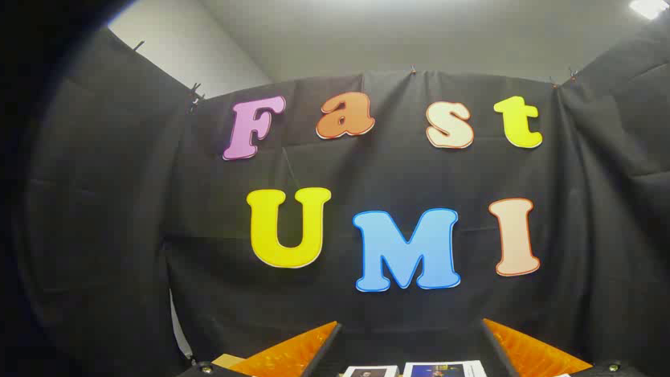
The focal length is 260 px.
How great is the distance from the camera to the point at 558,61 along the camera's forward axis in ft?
5.597

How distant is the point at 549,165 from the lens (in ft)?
2.503

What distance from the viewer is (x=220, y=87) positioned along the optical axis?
7.778 ft

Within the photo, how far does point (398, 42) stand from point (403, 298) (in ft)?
8.540

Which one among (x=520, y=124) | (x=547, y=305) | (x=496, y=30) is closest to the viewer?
(x=547, y=305)

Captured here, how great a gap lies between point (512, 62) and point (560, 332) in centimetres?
274.6

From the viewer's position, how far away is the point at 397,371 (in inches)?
23.19

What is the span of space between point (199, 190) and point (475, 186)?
1.177 m

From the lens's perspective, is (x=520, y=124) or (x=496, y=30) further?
(x=496, y=30)

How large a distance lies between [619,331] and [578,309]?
0.222 m

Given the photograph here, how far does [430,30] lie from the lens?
2027 mm

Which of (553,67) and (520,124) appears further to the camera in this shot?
(553,67)

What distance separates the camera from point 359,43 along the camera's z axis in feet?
7.758

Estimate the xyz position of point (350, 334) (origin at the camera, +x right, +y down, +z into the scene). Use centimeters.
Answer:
(2.3, 58.3, 79.7)

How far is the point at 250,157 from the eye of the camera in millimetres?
1117

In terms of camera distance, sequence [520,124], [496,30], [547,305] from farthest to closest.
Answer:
[496,30] → [520,124] → [547,305]

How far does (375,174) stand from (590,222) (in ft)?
2.745

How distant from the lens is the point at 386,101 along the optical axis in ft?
3.327

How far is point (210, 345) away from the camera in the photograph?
89.5 centimetres

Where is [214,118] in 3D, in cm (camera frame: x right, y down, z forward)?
(-65.8, -43.0, 125.4)

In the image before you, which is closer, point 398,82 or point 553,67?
point 398,82

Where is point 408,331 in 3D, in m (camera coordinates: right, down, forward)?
(0.225, 0.561, 0.753)

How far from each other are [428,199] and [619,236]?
28.79 inches
